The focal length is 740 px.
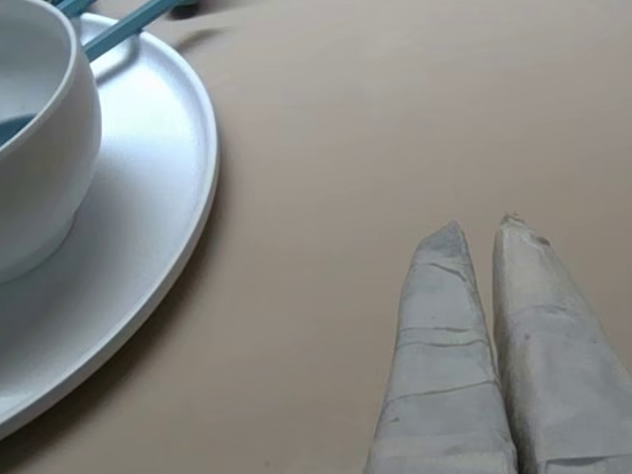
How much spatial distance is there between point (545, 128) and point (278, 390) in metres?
0.139

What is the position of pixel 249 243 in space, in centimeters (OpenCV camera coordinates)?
(-2.1, 0.3, 25.6)

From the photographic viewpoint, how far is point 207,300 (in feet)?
0.794

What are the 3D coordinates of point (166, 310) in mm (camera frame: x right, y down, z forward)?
(-46, 24, 244)

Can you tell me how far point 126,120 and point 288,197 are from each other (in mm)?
84

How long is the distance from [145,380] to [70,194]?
6.3 cm

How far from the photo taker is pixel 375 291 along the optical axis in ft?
0.757

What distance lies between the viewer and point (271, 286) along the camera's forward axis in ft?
0.792

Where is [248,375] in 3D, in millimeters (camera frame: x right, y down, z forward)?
(-19, 41, 219)

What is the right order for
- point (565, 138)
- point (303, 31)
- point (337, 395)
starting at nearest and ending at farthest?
point (337, 395) → point (565, 138) → point (303, 31)

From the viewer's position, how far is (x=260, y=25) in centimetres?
34.9

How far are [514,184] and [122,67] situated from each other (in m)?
0.179

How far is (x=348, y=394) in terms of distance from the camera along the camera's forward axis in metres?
0.207

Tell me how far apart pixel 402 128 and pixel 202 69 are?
0.329 feet

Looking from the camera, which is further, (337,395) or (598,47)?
(598,47)

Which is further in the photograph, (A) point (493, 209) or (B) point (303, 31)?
(B) point (303, 31)

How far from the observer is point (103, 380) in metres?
0.230

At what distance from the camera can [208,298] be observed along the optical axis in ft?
0.796

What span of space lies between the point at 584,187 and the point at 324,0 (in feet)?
0.555

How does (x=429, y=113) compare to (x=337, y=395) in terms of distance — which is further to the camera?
(x=429, y=113)

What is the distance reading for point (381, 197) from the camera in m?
0.259

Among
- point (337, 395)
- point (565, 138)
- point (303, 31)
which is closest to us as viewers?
point (337, 395)

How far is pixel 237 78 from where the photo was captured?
1.061ft
